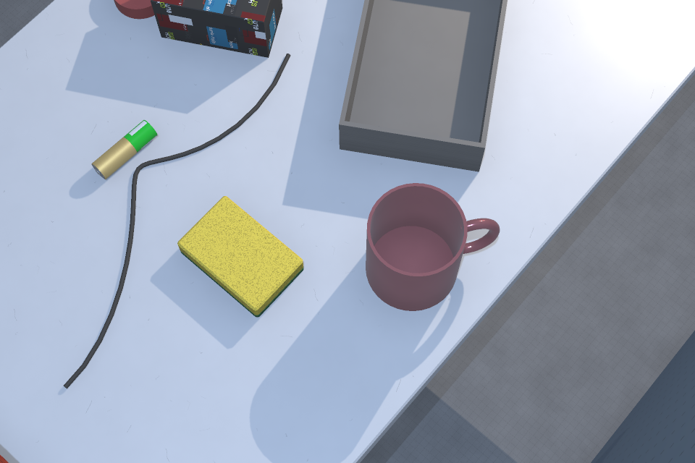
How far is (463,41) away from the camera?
117.5cm

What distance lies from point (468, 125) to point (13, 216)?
1.540 ft

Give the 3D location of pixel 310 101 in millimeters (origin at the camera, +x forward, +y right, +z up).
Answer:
(1152, -39, 135)

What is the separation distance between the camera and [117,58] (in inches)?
46.15

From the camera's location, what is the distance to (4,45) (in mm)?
1178

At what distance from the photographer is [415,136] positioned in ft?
3.53

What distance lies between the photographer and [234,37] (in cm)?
114.7

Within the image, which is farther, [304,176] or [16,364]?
[304,176]

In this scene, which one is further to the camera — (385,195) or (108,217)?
(108,217)

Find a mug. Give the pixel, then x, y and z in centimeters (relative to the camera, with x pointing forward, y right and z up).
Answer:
(418, 245), at (108.8, 7.0, -1.4)

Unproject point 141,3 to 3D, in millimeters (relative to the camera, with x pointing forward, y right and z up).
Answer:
(1175, -219, 243)

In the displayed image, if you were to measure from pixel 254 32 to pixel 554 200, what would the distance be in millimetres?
349

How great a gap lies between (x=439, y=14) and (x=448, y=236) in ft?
0.87

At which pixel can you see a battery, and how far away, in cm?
(124, 149), 111.1 cm

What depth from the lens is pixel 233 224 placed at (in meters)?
1.07

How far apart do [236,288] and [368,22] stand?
328 millimetres

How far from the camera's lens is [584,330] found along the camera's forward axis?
2.04 metres

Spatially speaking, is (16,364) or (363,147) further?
(363,147)

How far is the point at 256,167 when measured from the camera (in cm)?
112.5
